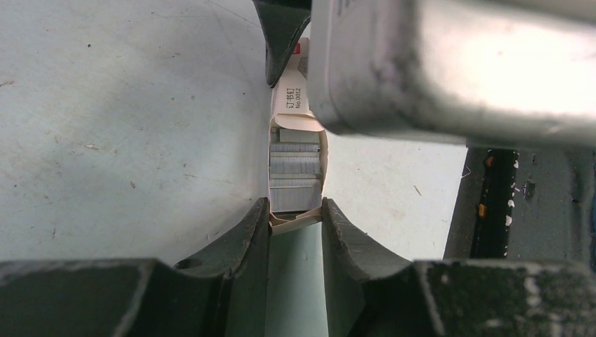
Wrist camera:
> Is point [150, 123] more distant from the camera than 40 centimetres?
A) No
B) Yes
A) No
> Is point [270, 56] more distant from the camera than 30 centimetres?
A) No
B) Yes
A) No
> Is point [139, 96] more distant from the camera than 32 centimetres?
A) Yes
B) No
B) No
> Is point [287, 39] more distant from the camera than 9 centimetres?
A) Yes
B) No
A) Yes
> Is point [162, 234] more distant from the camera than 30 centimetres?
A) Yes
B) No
B) No
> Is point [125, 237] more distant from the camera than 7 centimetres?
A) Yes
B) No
A) Yes
